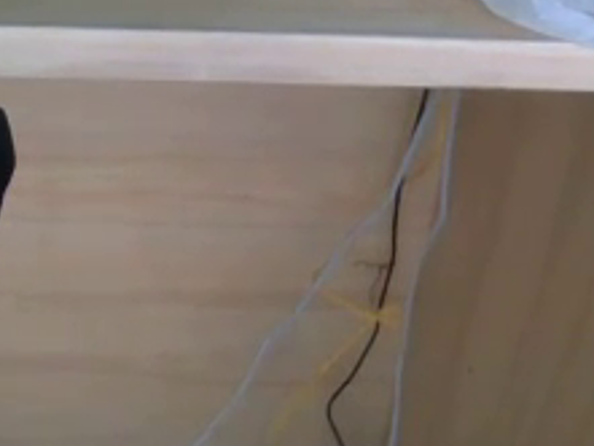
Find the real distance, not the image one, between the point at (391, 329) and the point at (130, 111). 0.421 m or so.
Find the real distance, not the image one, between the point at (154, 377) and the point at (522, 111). 0.607 m or so.
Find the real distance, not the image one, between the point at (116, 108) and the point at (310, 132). 0.194 m or so.
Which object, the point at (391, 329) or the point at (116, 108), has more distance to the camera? The more distant is the point at (391, 329).
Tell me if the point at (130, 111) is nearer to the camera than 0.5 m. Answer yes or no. No.
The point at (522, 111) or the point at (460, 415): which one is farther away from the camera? Looks like the point at (460, 415).
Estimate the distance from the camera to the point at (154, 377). That's 1.103 m.
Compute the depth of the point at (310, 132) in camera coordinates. Its depth is about 0.875 m.
